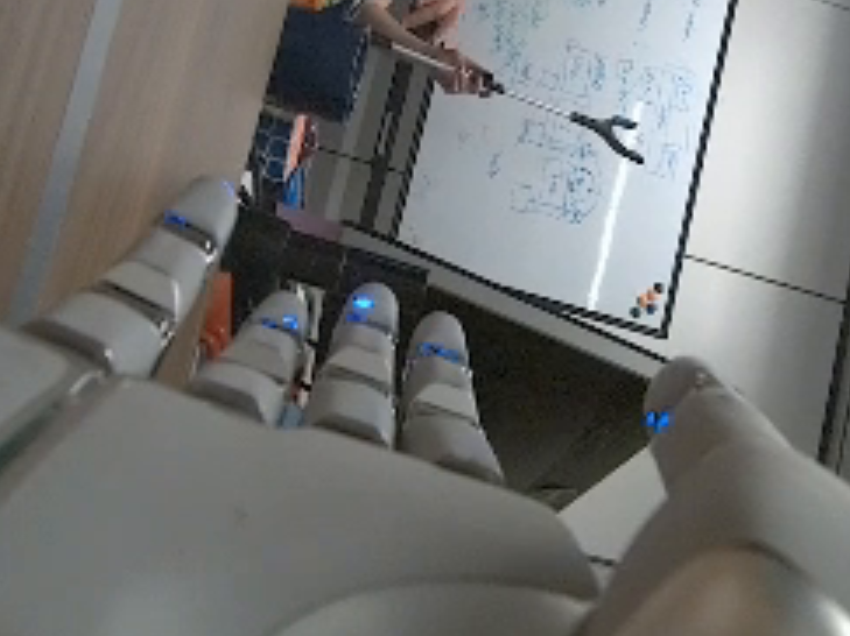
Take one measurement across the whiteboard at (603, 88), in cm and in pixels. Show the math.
Real size: about 64.8 cm
Opposite edges: (475, 57), (709, 115)
Size in the image = sqrt((709 - 475)^2 + (115 - 57)^2) = 241 px
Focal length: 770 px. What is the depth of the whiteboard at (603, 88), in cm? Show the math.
Depth = focal length * real size / size in the image = 770 * 64.8 / 241 = 207.0 cm
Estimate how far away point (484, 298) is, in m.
0.70
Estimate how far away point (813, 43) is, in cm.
238.9
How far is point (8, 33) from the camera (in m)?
0.20
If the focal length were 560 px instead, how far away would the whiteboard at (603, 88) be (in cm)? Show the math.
Depth = focal length * real size / size in the image = 560 * 64.8 / 241 = 150.6 cm
